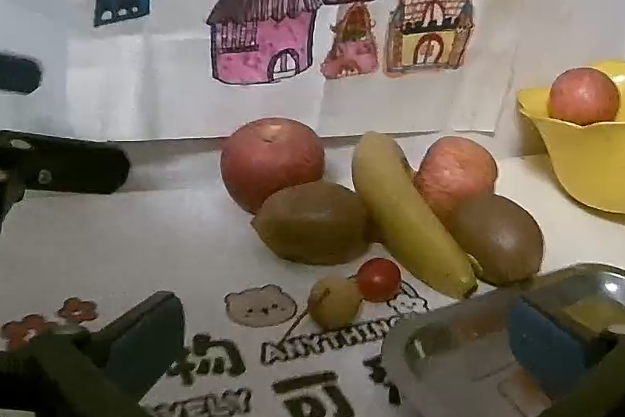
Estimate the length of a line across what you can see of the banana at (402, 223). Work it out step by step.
Actual span ≈ 3.4 cm
Endpoints: (381, 237), (428, 207)
Apparent span = √((428 − 381)² + (237 − 207)²) = 56 px
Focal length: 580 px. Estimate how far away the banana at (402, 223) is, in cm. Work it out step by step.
Distance from the camera = focal length × actual span / apparent span = 580 × 3.4 / 56 = 35.2 cm
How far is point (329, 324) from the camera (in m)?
0.294
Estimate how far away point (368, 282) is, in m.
0.319
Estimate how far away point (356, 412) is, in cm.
24.7
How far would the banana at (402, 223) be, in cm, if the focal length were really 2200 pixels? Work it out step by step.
Distance from the camera = focal length × actual span / apparent span = 2200 × 3.4 / 56 = 133.6 cm
